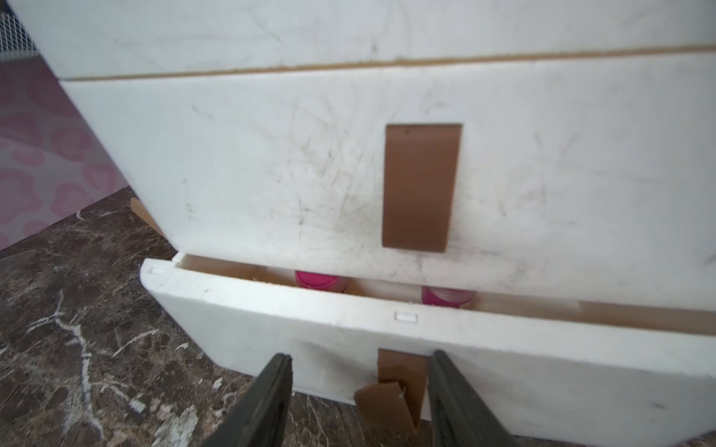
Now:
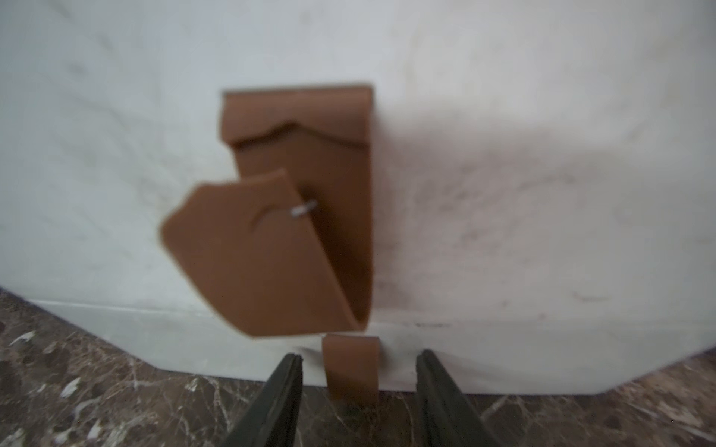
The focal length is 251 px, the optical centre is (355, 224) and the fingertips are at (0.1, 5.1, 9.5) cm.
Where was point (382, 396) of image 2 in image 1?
[418, 420]
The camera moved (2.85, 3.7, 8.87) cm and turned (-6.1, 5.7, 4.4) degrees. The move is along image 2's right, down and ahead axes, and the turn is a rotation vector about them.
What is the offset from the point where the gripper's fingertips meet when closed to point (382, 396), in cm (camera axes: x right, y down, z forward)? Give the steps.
Match in image 1: (418, 420)
Lens distortion: small, but non-square pixels can throw off triangulation
Depth ≈ 12.7 cm
Right of the camera ≈ 1.4 cm
Down from the camera ≈ 8.2 cm
From the fingertips = (right, down, depth) − fingertips = (1.4, 8.2, 12.7) − (0.1, 5.1, 9.5) = (1.3, 3.1, 3.2) cm
If I closed now, would that point be between the fingertips? no
